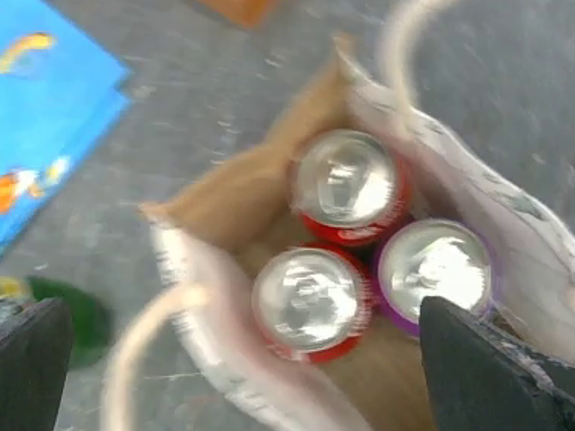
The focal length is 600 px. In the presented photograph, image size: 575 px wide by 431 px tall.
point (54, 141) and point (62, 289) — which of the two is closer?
point (62, 289)

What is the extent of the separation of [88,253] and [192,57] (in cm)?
18.0

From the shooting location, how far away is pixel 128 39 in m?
0.505

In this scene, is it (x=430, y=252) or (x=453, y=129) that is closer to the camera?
(x=430, y=252)

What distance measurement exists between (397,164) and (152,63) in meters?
0.263

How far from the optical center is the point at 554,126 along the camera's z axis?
0.427 m

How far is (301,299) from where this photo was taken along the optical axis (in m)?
0.313

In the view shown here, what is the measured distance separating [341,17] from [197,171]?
164 millimetres

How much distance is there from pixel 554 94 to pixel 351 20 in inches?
6.21

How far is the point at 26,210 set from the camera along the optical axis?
18.80 inches

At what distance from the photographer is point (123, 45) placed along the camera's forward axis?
0.505m

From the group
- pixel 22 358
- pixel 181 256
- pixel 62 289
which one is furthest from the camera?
pixel 62 289

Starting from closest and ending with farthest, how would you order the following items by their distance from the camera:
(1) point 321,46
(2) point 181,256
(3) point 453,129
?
(2) point 181,256
(3) point 453,129
(1) point 321,46

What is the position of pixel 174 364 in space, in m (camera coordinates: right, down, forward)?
(-0.084, 0.110, 0.435)

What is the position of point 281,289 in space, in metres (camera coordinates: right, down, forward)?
(-0.004, 0.039, 0.317)

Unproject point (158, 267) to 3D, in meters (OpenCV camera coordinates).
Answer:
(-0.099, 0.040, 0.454)

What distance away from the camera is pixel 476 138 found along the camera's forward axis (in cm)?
43.5

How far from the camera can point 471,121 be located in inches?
17.24

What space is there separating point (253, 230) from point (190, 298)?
13.0 cm

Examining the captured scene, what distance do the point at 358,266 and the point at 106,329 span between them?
220mm

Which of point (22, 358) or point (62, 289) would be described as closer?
point (22, 358)

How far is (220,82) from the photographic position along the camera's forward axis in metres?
0.480

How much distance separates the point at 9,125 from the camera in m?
0.496
